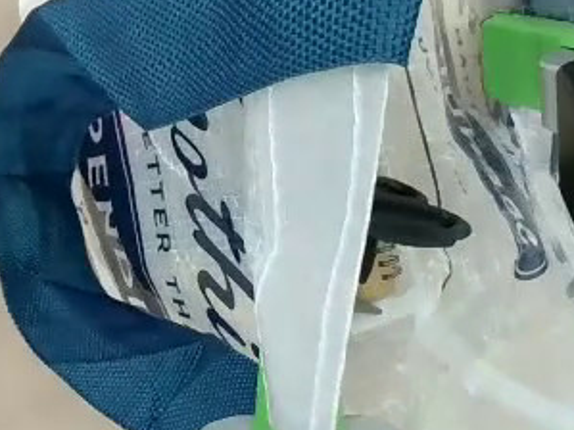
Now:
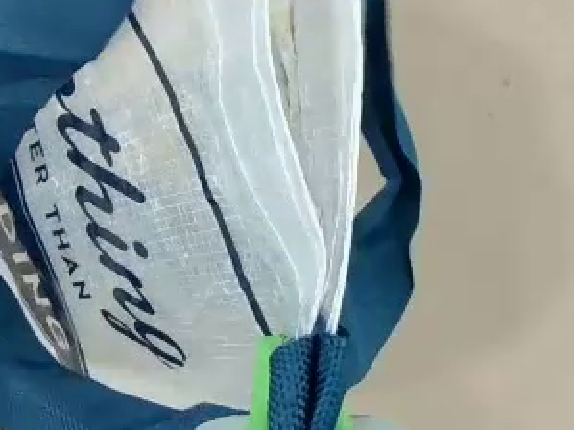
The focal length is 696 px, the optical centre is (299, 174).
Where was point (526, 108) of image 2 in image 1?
out of view
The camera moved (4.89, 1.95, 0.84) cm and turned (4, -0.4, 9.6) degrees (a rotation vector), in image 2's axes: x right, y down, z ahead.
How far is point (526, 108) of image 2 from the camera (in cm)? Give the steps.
Same point in image 1: out of view, so can't triangulate
Depth by eye: about 46.5 cm
